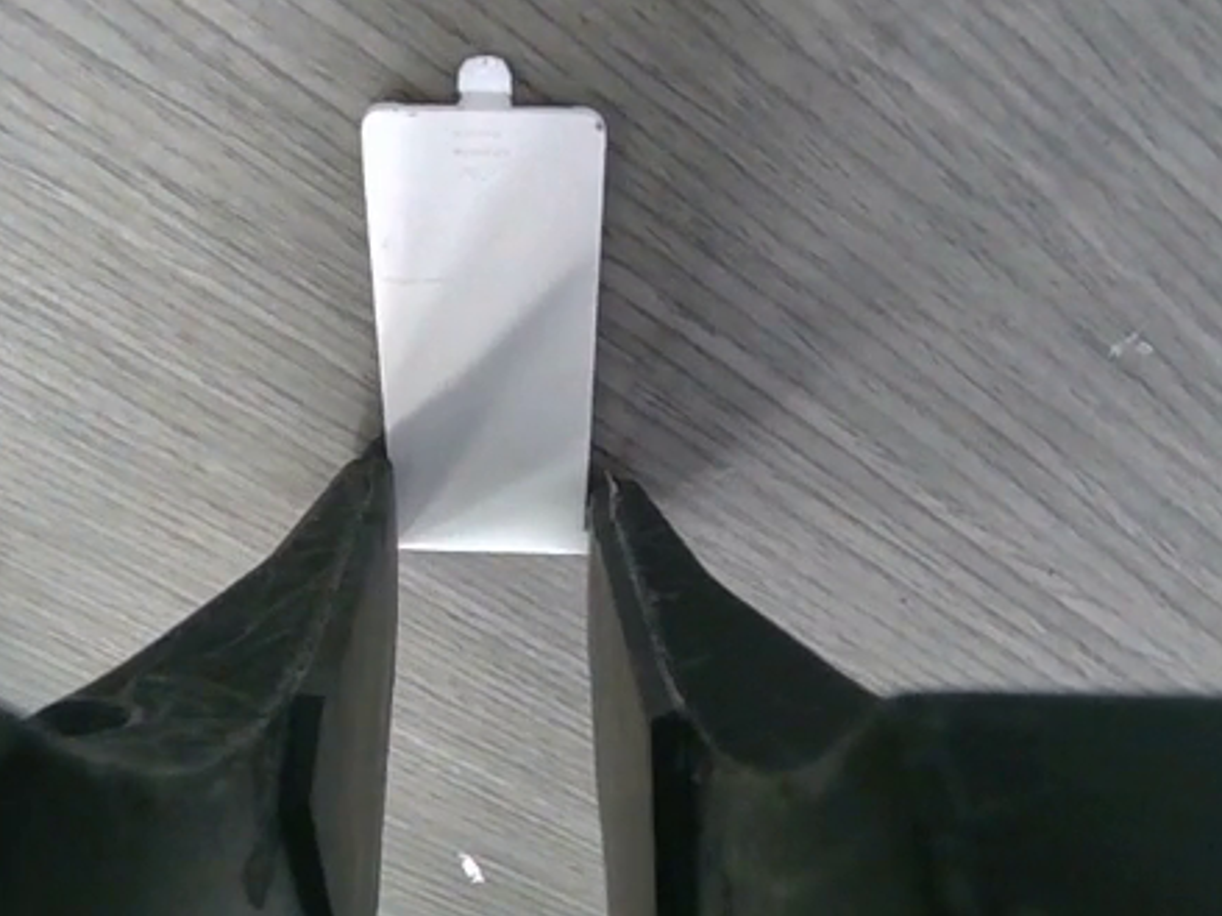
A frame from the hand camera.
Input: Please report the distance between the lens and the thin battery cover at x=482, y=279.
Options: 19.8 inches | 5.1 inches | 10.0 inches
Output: 5.1 inches
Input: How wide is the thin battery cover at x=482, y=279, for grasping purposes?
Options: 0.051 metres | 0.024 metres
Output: 0.024 metres
